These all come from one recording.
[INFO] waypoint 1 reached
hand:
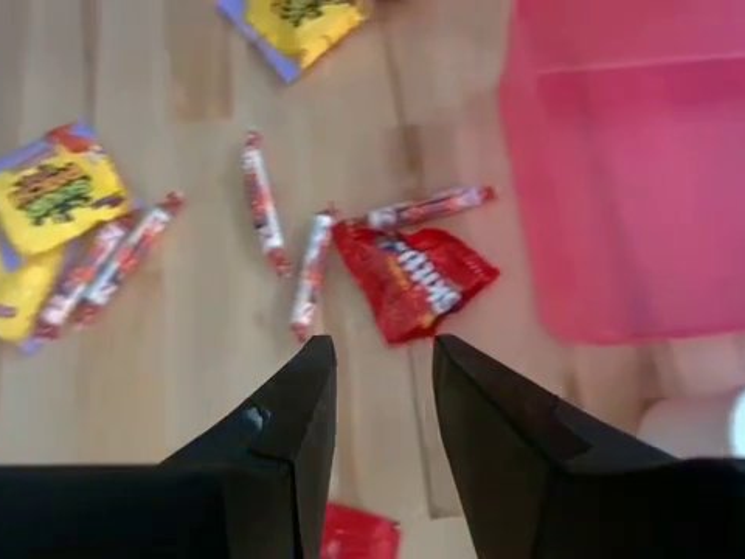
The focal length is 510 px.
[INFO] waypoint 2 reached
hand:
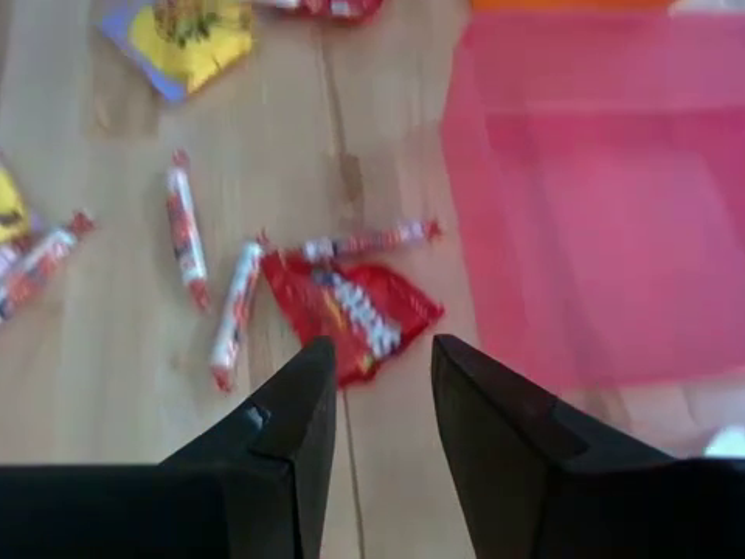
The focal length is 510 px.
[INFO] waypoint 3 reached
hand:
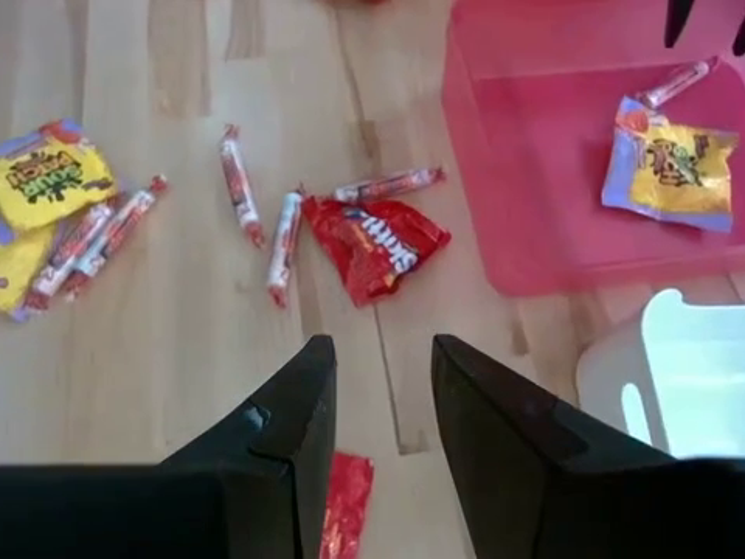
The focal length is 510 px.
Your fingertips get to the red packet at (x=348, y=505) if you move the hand 1.1cm left, 14.8cm down and 10.8cm forward.
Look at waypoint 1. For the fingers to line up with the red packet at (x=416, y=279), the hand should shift 2.4cm right.
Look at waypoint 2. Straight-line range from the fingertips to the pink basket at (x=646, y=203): 26.0cm.
